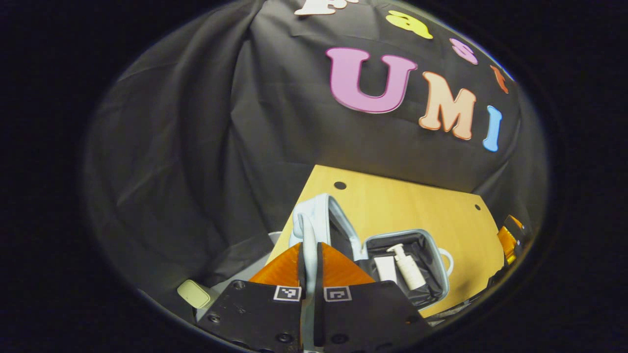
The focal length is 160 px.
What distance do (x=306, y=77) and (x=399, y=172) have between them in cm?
61.1

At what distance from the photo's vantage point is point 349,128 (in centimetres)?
58.8

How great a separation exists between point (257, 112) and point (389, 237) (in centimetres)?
72.8

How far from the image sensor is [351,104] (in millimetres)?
511

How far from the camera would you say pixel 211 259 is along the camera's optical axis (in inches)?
24.84

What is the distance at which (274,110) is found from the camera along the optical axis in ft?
1.949

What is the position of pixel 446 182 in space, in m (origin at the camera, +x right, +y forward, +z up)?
(0.696, 0.608, -0.009)

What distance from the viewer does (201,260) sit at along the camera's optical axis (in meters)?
0.556

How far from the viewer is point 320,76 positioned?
461 millimetres

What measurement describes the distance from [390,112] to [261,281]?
0.642 m

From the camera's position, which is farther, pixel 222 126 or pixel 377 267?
pixel 222 126

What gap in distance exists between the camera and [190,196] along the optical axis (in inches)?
19.27

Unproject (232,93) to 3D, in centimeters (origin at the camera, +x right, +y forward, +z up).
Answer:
(-35.1, 51.8, 42.8)

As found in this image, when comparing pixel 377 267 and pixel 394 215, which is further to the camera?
pixel 394 215

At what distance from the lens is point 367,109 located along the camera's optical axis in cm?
50.5

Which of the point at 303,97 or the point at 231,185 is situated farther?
the point at 231,185

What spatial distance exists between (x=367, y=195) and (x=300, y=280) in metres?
0.576
